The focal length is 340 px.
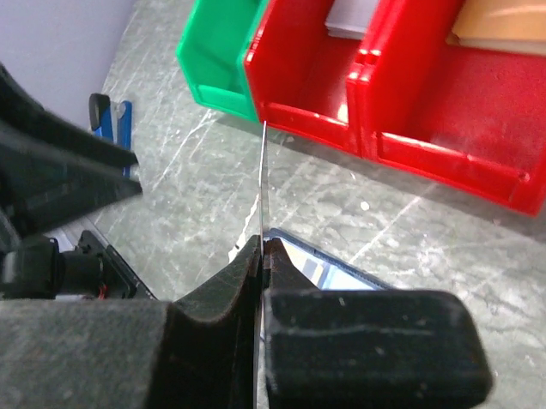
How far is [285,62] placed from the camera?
31.8 cm

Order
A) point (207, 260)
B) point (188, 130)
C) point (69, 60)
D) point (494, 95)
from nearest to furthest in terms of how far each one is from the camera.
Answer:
point (494, 95) → point (207, 260) → point (188, 130) → point (69, 60)

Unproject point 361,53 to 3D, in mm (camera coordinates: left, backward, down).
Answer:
(-60, -224, -102)

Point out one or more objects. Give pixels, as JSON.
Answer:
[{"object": "card", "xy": [263, 180]}]

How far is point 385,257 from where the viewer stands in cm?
27.0

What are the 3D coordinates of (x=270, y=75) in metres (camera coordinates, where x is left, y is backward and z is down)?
(0.002, -0.313, -0.120)

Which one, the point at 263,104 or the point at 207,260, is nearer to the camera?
the point at 263,104

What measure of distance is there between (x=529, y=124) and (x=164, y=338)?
0.271 meters

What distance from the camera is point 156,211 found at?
484 millimetres

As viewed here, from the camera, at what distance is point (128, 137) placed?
56.8 centimetres

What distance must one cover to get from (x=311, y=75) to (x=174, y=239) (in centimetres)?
26.6

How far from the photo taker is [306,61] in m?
0.334

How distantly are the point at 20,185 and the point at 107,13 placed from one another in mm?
586

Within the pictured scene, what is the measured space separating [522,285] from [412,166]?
0.338 feet

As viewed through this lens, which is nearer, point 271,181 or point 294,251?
point 294,251

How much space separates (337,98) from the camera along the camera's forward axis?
32.0 centimetres

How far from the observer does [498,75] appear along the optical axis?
23.9cm

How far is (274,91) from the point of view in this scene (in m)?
0.322
